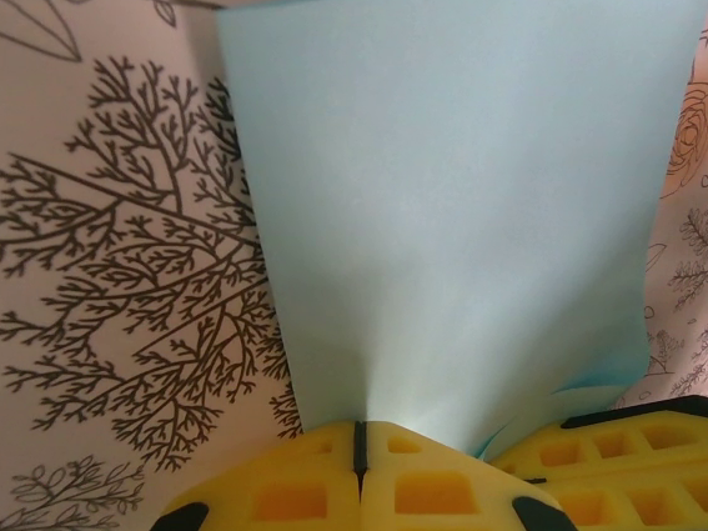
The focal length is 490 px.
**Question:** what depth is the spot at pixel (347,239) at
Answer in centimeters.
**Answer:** 7.5 cm

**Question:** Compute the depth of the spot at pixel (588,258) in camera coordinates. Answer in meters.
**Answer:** 0.109 m

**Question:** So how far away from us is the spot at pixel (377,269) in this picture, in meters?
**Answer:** 0.080 m

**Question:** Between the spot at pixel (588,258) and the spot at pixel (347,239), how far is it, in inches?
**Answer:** 2.5 in

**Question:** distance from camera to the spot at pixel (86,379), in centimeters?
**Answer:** 6.4 cm

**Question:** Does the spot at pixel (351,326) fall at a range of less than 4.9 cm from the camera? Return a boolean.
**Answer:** False

